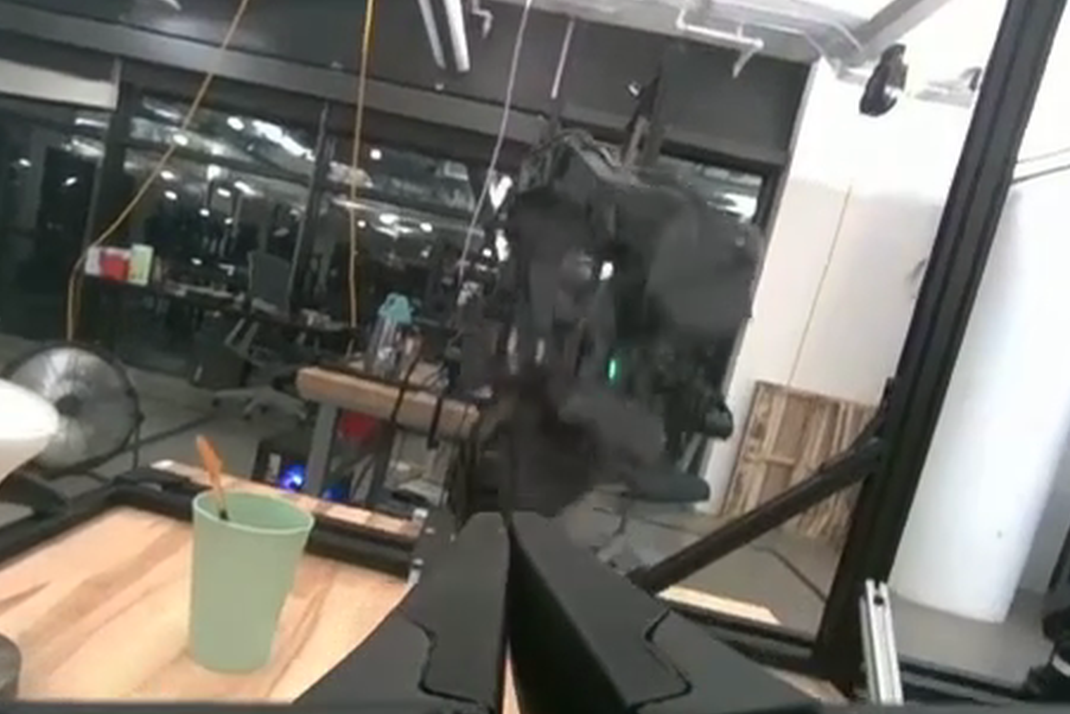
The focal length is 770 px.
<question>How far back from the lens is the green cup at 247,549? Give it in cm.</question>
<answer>around 49.1 cm</answer>
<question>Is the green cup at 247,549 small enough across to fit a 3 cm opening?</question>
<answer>no</answer>
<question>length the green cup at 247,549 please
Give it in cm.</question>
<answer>around 12.2 cm</answer>
